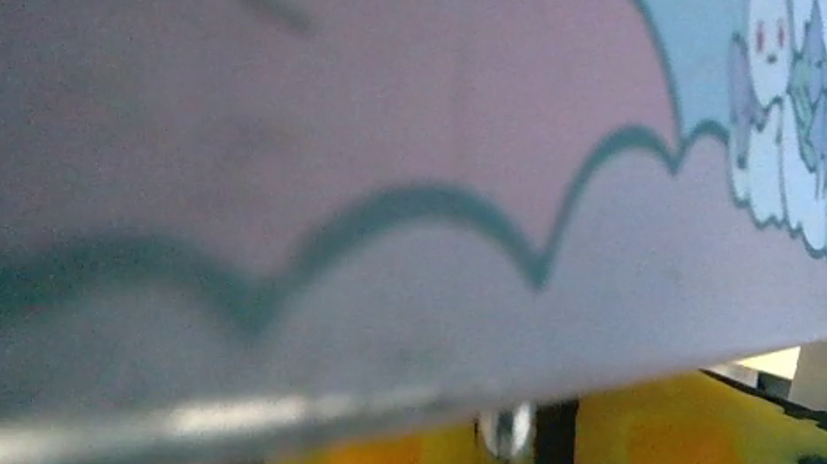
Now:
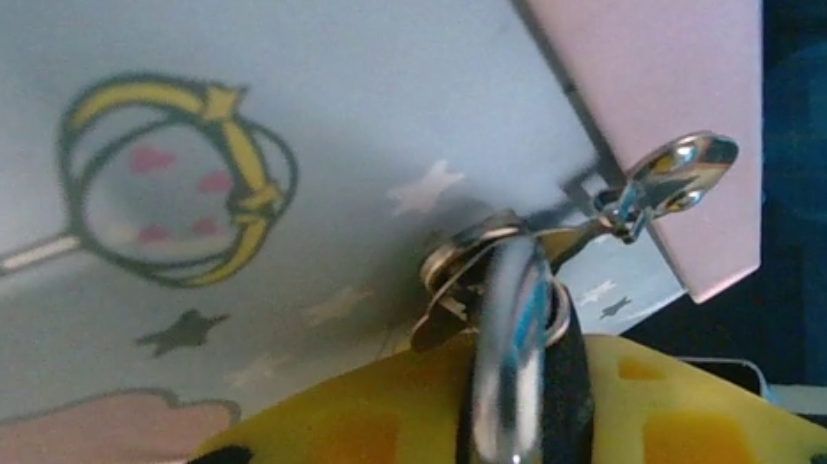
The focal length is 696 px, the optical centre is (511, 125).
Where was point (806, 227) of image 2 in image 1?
out of view
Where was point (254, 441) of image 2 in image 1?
on the gripper
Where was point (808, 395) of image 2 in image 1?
out of view
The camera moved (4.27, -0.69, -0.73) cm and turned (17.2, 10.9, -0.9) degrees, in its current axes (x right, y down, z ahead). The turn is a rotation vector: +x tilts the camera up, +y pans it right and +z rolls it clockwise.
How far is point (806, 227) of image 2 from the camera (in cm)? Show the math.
Same point in image 1: out of view, so can't triangulate
Depth by eye ≈ 62.8 cm
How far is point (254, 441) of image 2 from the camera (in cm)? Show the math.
Same point in image 1: it moves with the camera, so can't triangulate
Depth by eye ≈ 6.6 cm
